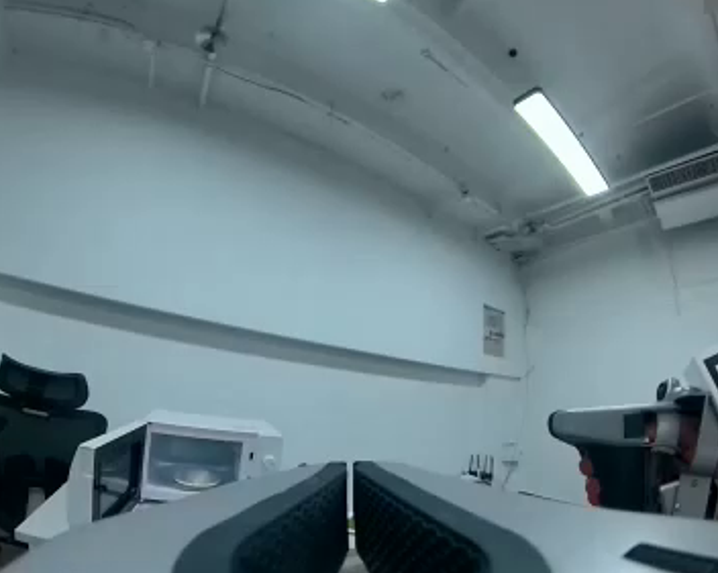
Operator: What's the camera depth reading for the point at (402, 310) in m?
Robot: 2.54
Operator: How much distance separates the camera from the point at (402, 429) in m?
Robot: 2.44
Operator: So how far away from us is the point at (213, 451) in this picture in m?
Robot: 0.90
